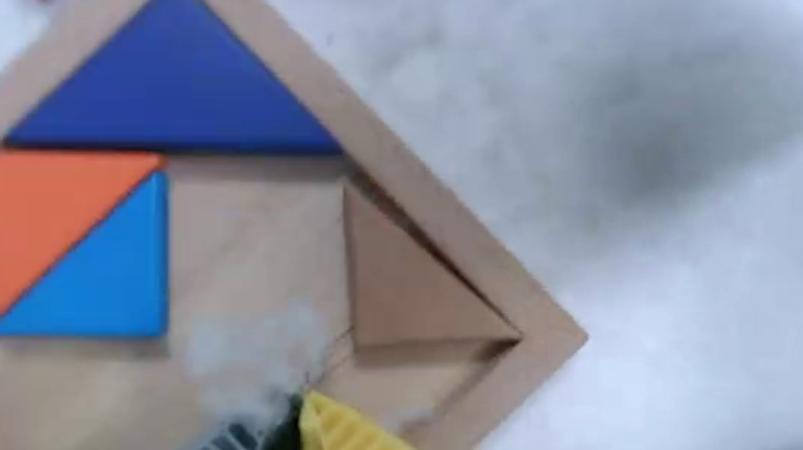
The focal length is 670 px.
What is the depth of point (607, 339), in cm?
14.7
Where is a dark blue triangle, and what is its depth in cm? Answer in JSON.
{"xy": [173, 86], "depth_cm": 13.5}
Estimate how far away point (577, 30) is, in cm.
14.6
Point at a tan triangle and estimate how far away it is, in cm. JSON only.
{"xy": [406, 299], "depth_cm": 14.2}
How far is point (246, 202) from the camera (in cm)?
14.6
